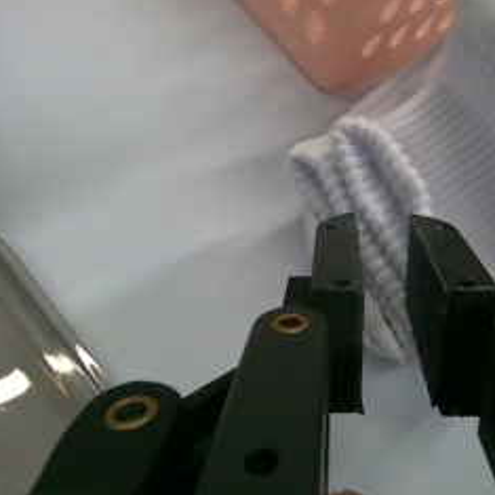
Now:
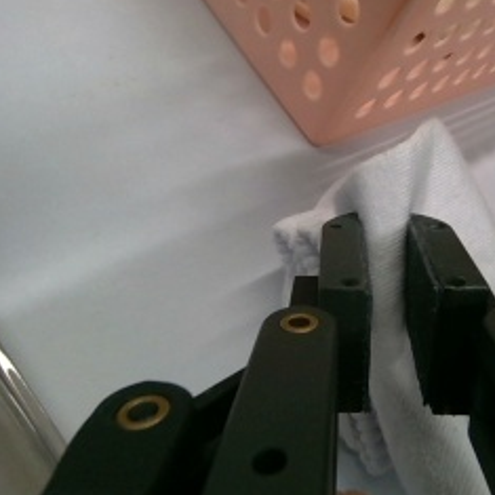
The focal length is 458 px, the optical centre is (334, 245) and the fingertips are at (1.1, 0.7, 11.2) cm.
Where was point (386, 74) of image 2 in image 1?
[387, 4]
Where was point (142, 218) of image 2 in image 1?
[158, 164]
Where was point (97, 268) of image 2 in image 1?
[119, 211]
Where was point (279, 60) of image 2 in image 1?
[281, 7]
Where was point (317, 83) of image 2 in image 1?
[320, 25]
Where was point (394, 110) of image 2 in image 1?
[402, 50]
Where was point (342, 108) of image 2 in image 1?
[346, 49]
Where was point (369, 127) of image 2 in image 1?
[377, 69]
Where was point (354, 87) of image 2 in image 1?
[356, 23]
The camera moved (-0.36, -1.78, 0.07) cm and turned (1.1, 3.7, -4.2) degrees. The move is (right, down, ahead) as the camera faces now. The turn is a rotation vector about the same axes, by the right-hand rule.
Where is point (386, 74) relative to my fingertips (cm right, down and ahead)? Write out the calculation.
Same point in image 1: (387, 4)
Lens distortion: small
With the camera's turn undone = (387, 4) rotated by (-1.1, -3.7, 4.2) degrees = (374, 20)
Shift in y = 20 - 74 = -54 px
Pixels from centre = 20 - 245 = -225 px
Depth = (focal length * move down - pixels from centre * move ahead) / shift = (458 * (-1.78) - (-225) * 0.07) / (-54) = (-815.24 - (-15.75)) / (-54) = -799.49 / (-54) = 14.8 cm
Right of the camera = (x - centre x) * depth / focal length = (386 - 334) * 14.8 / 458 = 1.7 cm
Down from the camera = (y - centre y) * depth / focal length = (74 - 245) * 14.8 / 458 = -5.5 cm
Offset = (right, down, depth) - fingertips = (1.7, -5.5, 14.8) - (1.1, 0.7, 11.2) = (0.6, -6.2, 3.6) cm
Between the fingers? no
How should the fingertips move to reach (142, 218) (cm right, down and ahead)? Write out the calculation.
Same point in image 1: (158, 164)
Lens distortion: small
With the camera's turn undone = (158, 164) rotated by (-1.1, -3.7, 4.2) degrees = (130, 157)
Shift in y = 157 - 218 = -61 px
Pixels from centre = 157 - 245 = -88 px
Depth = (focal length * move down - pixels from centre * move ahead) / shift = (458 * (-1.78) - (-88) * 0.07) / (-61) = (-815.24 - (-6.16)) / (-61) = -809.08 / (-61) = 13.3 cm
Right of the camera = (x - centre x) * depth / focal length = (142 - 334) * 13.3 / 458 = -5.6 cm
Down from the camera = (y - centre y) * depth / focal length = (218 - 245) * 13.3 / 458 = -0.8 cm
Offset = (right, down, depth) - fingertips = (-5.6, -0.8, 13.3) - (1.1, 0.7, 11.2) = (-6.7, -1.5, 2.1) cm
Between the fingers? no
